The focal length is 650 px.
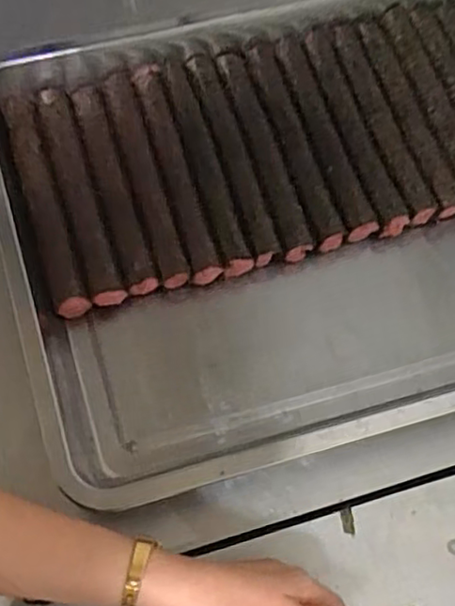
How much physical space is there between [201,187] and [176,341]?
134 millimetres

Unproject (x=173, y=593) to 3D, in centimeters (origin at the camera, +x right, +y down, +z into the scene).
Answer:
(-3.0, 16.0, 33.3)

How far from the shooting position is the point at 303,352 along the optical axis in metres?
0.516

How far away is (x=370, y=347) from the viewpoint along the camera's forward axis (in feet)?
1.707

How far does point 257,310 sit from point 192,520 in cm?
18.0

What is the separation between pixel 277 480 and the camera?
467 mm

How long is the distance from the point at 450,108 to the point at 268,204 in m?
0.175

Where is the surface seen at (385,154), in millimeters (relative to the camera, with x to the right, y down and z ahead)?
(130, -116, 567)

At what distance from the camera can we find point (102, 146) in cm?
56.6

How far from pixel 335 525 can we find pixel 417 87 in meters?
0.375

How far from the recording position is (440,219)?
565mm

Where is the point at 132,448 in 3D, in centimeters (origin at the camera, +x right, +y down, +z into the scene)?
(-7.1, 11.1, 47.2)

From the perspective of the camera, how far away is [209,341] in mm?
520

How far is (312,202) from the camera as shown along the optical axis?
1.823 feet

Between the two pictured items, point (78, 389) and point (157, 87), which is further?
point (157, 87)

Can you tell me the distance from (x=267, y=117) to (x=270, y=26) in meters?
0.080

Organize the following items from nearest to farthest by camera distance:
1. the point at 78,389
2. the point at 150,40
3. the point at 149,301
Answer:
the point at 78,389, the point at 149,301, the point at 150,40

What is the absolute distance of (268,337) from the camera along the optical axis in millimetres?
524

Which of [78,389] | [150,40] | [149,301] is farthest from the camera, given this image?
[150,40]

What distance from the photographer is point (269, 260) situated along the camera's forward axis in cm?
53.6

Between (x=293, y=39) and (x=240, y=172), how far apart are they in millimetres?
128

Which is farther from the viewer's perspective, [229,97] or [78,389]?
[229,97]
